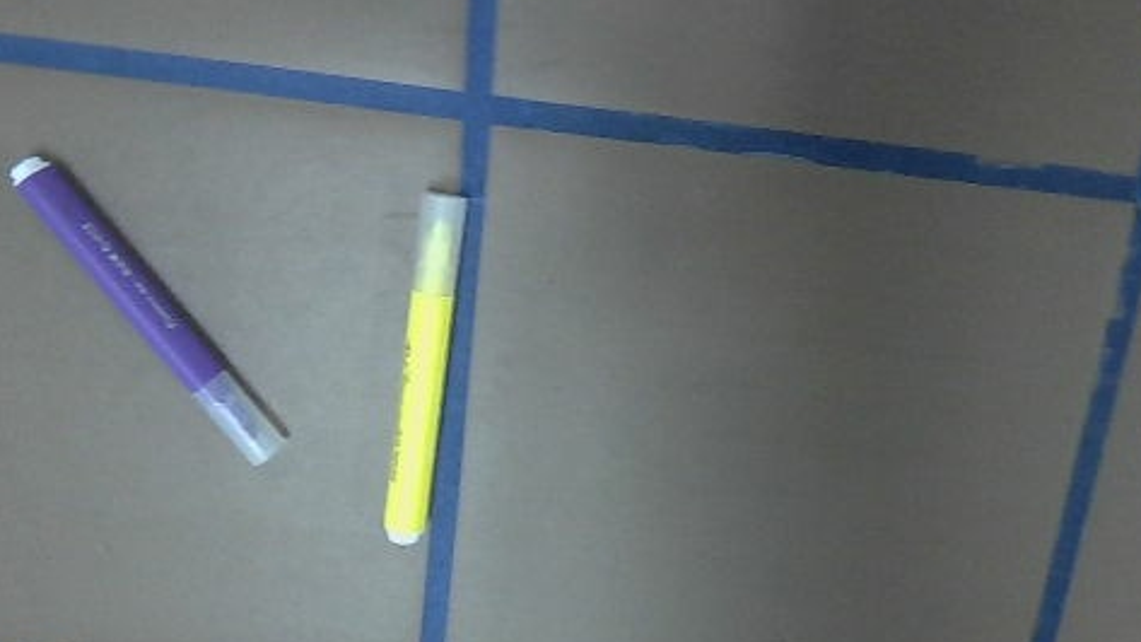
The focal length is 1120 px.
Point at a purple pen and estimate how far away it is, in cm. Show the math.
Position in the image: (66, 211)
Edges: (25, 160), (273, 452)
Apparent size = sqrt((273 - 25)**2 + (452 - 160)**2) = 383 px
True size ~ 13.4 cm
Depth = focal length * true size / apparent size = 1120 * 13.4 / 383 = 39.2 cm
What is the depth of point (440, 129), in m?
0.394
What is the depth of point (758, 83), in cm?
38.9
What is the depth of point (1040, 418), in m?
0.423
